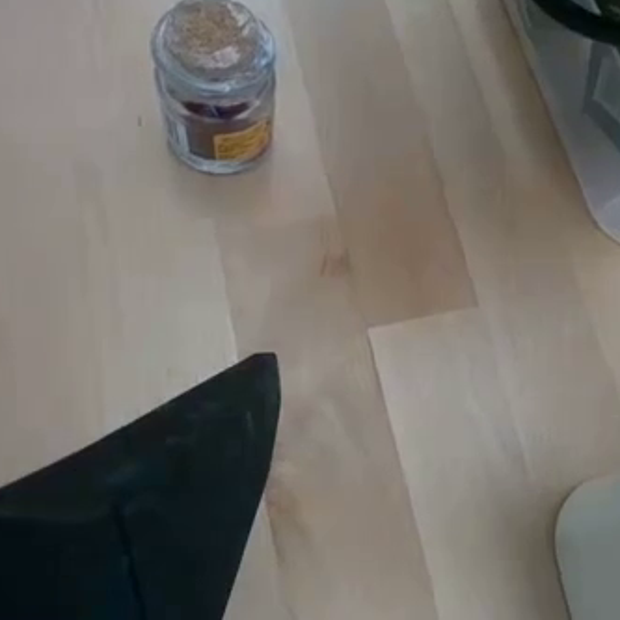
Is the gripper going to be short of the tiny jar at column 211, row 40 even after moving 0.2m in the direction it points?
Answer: No
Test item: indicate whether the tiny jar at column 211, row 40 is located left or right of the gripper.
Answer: Left, judging by the image.
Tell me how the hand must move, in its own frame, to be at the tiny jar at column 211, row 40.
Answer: You'd move 0.072m to the left, 0.061m up and 0.109m forward.
